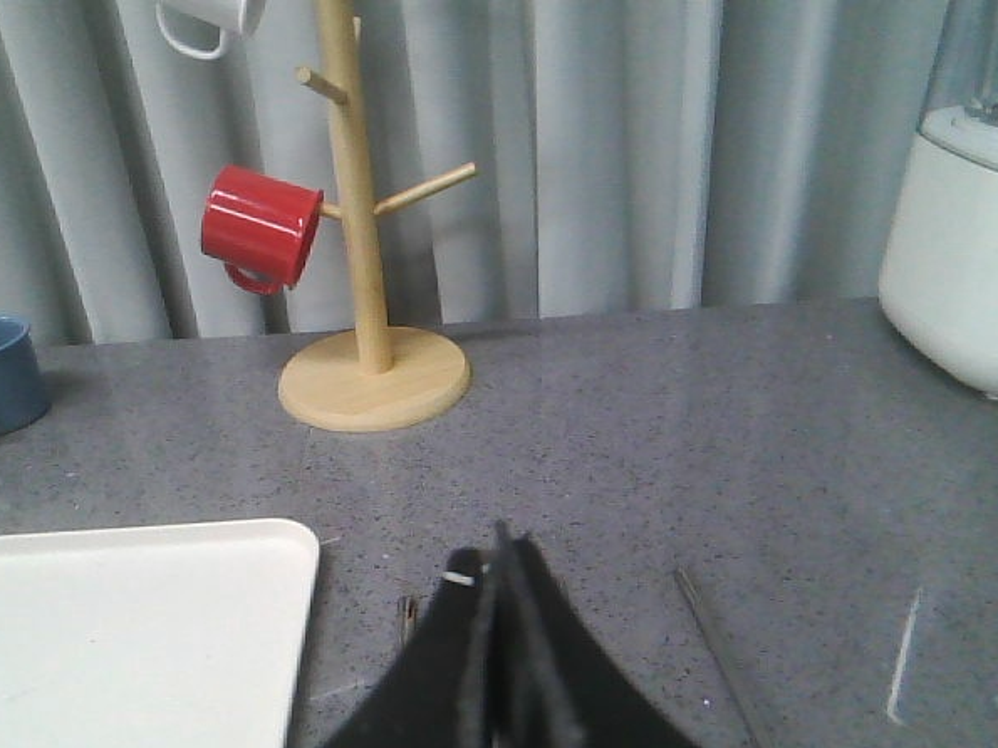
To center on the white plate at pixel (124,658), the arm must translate left.
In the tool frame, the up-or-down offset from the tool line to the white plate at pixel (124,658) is 20.5 cm down.
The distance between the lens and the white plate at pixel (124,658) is 41.8 cm.
